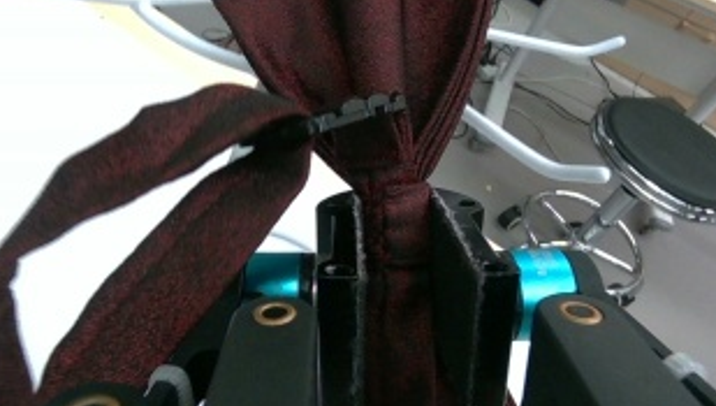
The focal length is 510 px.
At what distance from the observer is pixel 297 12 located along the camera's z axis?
0.348 ft

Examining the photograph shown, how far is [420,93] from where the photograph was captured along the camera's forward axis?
0.110 m

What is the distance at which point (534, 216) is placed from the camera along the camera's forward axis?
1.551 m

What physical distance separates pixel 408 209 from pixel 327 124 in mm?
25

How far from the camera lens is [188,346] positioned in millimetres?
72

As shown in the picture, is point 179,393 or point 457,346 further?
point 457,346

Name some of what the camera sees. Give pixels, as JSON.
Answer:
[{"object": "dark red bow tie", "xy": [374, 77]}]

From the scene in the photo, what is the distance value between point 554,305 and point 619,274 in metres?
1.629

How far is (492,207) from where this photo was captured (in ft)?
5.123

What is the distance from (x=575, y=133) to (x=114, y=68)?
188.6 centimetres

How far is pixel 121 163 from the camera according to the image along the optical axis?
10.4 centimetres

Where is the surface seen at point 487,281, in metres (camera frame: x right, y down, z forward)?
(0.020, 0.012, 0.078)

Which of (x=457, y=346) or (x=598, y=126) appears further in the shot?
(x=598, y=126)

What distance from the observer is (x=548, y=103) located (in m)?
2.073

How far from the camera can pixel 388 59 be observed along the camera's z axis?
0.104 metres

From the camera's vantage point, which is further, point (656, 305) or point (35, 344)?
point (656, 305)

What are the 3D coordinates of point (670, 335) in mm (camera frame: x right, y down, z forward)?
(911, 386, 1480)
